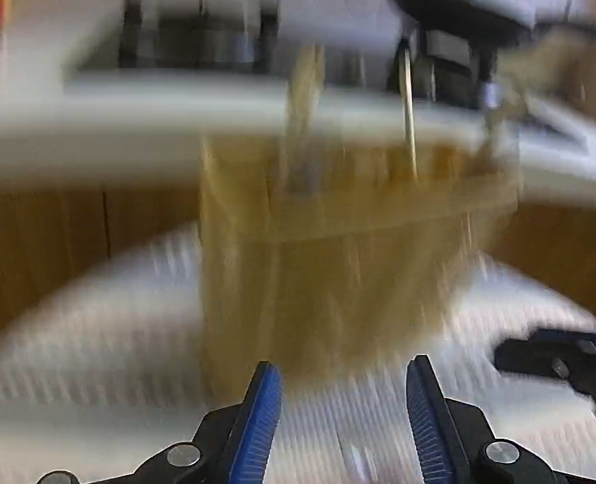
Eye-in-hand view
Q: Tell me the distance from the viewpoint to point [57, 18]. Reply in plain English.
A: Its depth is about 69.6 cm.
Q: Tell me the distance from the viewpoint to point [246, 119]. Reply in plain English.
A: Its depth is about 33.8 cm.
Q: Tell me the distance from the viewpoint to point [250, 273]. Reply in plain English.
A: Its depth is about 19.0 cm.
Q: Tell me the distance from the viewpoint to point [25, 479]. Reply in plain English.
A: Its depth is about 18.7 cm.
Q: Tell me the distance from the viewpoint to point [158, 13]. Reply in plain English.
A: Its depth is about 54.3 cm.
